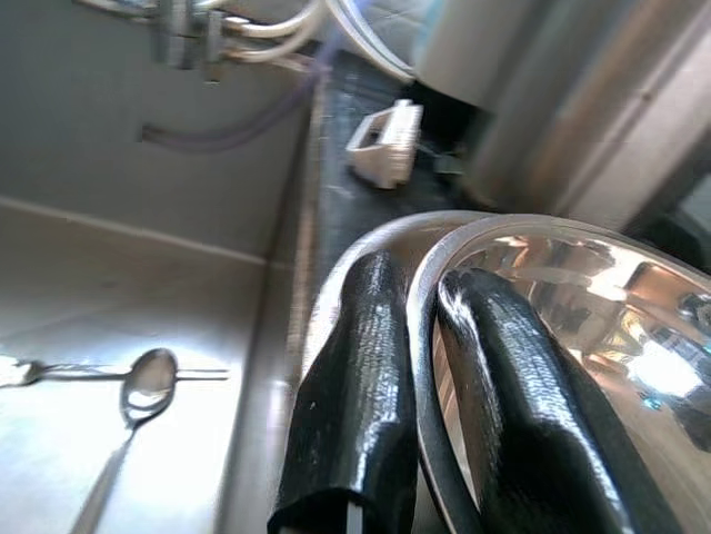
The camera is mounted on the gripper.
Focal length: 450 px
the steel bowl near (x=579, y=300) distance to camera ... 16.2 centimetres
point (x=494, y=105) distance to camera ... 26.8 centimetres
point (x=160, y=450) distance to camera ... 34.0 centimetres
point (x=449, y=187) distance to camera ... 27.3 centimetres
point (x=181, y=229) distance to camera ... 49.0 centimetres
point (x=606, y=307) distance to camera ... 16.2 centimetres
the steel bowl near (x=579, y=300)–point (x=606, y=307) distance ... 1.0 centimetres
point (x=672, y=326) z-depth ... 15.5 centimetres
